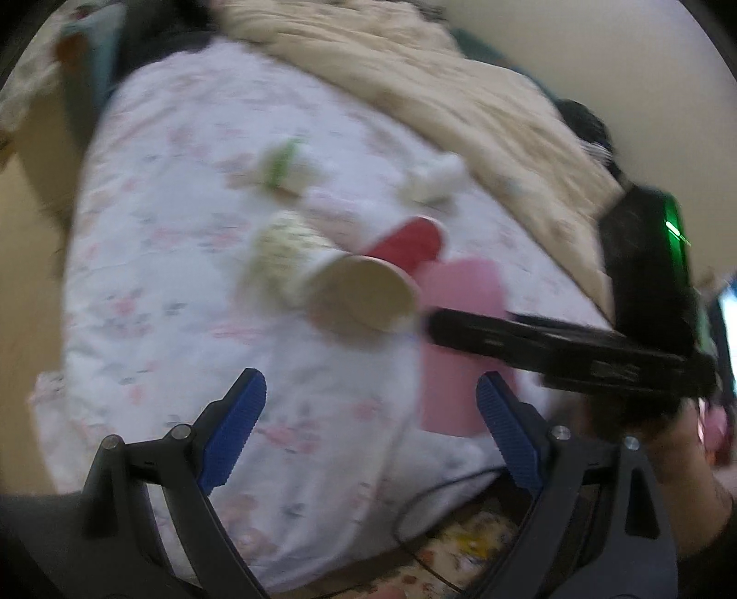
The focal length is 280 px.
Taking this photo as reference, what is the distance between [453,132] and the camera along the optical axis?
45.8 centimetres

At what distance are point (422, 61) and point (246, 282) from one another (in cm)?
82.9

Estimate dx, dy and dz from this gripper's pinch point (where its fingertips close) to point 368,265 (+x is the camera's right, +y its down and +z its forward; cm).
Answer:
(-0.1, -6.1, 11.1)

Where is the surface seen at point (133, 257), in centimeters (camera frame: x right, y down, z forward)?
(-23.5, -3.8, 20.7)

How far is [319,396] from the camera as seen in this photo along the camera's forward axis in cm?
24.0

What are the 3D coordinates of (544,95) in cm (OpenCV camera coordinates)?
(62.2, -71.5, 67.6)

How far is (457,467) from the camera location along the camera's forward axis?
24.6cm

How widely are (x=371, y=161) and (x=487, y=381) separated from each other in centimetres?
40.5

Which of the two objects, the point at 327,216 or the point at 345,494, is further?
the point at 327,216

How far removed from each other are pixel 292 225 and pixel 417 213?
0.22 meters

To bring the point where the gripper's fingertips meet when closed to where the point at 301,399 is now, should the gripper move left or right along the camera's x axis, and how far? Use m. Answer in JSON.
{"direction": "left", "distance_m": 0.060}

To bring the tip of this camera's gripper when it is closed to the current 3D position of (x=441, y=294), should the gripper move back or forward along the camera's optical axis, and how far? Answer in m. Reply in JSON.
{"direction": "forward", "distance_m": 0.033}

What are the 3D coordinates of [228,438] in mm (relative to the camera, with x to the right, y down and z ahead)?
(-41, 41, 68)

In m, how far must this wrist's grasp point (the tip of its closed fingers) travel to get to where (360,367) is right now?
0.14

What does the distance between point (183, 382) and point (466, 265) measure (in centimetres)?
23.3

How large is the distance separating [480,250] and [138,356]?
454 mm

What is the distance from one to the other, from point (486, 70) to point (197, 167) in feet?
3.15

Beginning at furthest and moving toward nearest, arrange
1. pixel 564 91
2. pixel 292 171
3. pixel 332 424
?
pixel 564 91 → pixel 292 171 → pixel 332 424

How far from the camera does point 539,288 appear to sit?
16.56 inches

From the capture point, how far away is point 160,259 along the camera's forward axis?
225 millimetres

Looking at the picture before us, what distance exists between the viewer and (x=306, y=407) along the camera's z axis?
0.23 m

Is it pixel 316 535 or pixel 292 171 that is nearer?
pixel 316 535

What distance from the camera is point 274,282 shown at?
10.59 inches

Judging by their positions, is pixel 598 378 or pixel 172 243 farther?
pixel 172 243

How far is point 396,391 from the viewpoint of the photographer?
268mm

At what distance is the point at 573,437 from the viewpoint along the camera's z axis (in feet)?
0.20

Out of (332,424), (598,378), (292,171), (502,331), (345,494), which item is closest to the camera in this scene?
(598,378)
